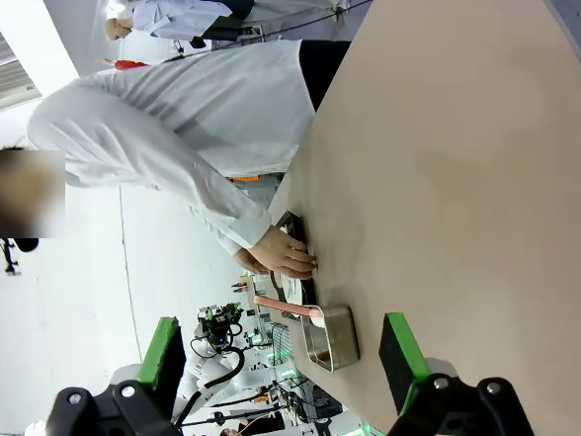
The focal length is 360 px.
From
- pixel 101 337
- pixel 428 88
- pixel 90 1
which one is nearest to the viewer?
pixel 428 88

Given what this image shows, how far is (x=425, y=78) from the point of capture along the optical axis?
0.33 m

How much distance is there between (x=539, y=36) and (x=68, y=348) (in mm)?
4962

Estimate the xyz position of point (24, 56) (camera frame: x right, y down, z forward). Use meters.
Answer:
(-2.411, -1.495, 2.372)

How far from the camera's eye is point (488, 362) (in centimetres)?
27.9

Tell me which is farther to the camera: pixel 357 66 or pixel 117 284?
pixel 117 284

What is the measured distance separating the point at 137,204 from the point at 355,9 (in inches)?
142.16

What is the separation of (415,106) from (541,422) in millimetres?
329

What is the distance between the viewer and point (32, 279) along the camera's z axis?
148.59 inches

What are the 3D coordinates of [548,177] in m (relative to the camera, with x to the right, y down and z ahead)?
(0.181, -0.030, 0.204)

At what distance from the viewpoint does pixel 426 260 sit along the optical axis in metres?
0.38

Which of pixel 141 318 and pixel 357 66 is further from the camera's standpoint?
pixel 141 318

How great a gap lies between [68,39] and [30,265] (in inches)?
115.76

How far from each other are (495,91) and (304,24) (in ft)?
9.91

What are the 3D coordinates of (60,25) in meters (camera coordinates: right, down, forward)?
(-1.961, -1.679, 2.306)

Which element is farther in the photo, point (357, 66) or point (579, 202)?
point (357, 66)

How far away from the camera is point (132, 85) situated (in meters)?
0.75

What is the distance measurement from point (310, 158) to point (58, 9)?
2.95m

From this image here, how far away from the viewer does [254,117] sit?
80.3 cm

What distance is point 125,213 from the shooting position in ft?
14.28

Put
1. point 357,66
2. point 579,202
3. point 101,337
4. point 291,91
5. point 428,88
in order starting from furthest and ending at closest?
point 101,337, point 291,91, point 357,66, point 428,88, point 579,202

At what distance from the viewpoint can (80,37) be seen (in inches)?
109.10

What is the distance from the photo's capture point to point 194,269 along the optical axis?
4.49m
